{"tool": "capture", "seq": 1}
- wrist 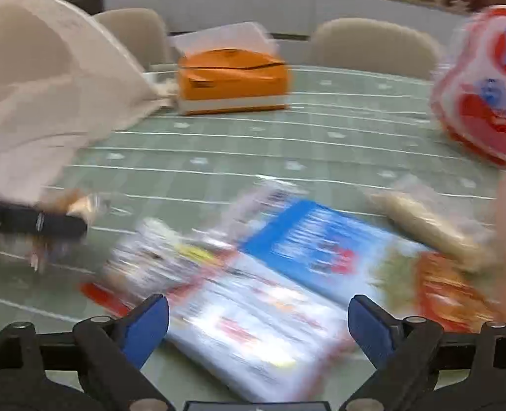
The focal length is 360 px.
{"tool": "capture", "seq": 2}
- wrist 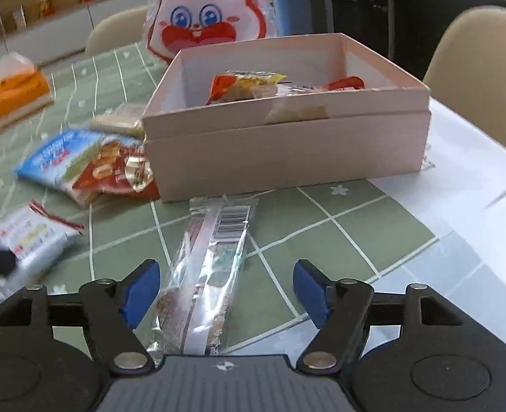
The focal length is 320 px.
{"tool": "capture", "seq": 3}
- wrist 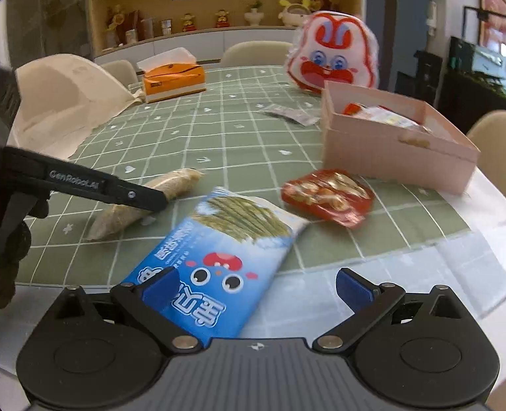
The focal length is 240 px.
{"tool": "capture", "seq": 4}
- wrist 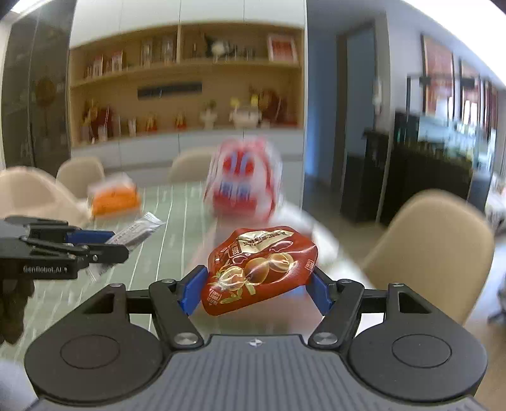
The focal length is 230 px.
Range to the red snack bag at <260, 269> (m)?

0.123

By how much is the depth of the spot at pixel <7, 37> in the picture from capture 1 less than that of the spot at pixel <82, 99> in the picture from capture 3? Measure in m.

0.066

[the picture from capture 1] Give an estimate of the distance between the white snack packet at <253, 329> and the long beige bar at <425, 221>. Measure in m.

0.171

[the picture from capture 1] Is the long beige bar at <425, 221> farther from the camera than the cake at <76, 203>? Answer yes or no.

Yes.

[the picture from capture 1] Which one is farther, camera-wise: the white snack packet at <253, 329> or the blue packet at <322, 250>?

blue packet

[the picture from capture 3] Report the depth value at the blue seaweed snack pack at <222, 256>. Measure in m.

0.157

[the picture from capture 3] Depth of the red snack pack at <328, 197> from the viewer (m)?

0.206

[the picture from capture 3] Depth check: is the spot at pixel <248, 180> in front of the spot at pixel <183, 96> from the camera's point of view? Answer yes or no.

Yes.

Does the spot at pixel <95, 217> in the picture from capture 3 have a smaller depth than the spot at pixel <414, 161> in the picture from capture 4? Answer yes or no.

Yes.

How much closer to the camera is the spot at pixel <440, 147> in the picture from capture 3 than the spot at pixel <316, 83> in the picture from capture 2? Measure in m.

0.158

